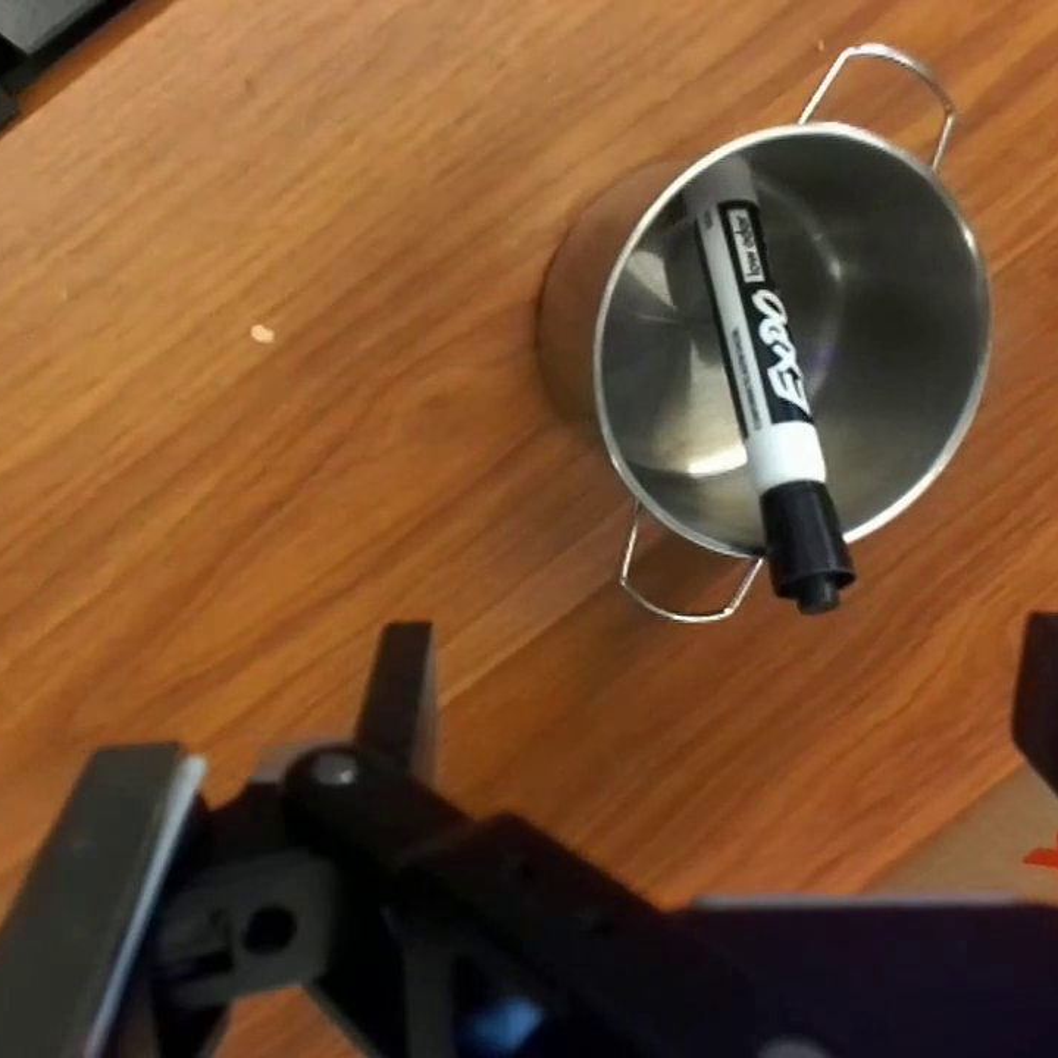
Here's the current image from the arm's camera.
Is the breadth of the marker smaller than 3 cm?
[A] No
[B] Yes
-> [B]
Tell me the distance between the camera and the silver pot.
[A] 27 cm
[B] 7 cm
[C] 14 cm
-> [A]
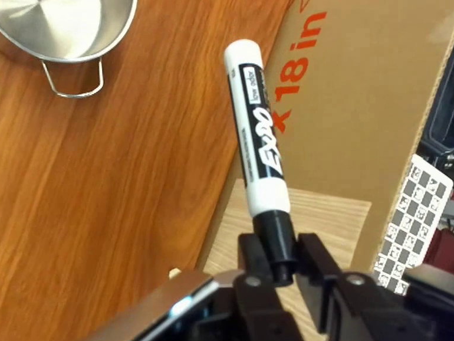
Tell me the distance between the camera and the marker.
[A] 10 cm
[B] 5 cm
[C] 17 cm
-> [C]
